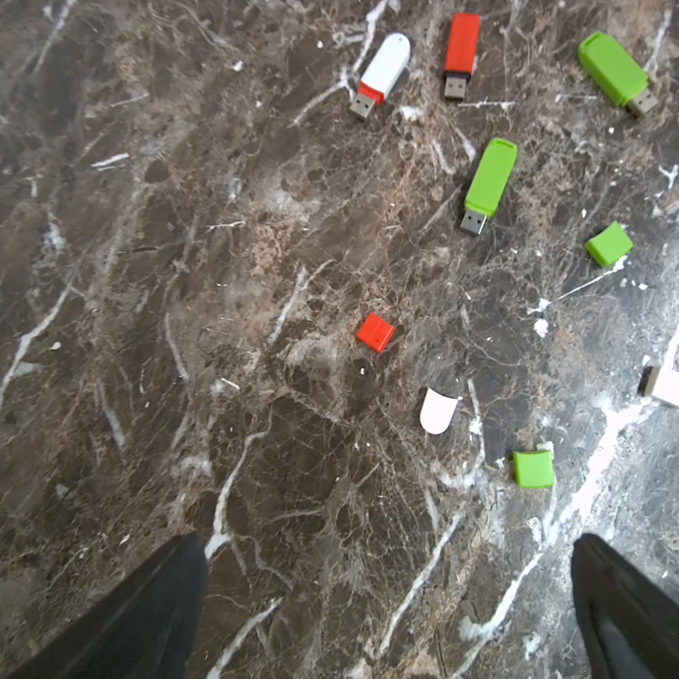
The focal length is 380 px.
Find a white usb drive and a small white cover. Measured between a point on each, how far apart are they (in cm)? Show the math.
White usb drive: at (387, 64), depth ≈ 23.7 cm
Small white cover: at (436, 413), depth ≈ 21.0 cm
Gap in the image plane ≈ 20.1 cm
Depth gap = 23.7 - 21.0 = 2.7 cm
Distance = √(gap in the image plane² + depth gap²) = √(20.1² + 2.7²) = 20.3 cm
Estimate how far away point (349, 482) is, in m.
0.216
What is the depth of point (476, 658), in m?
0.199
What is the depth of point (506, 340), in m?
0.217
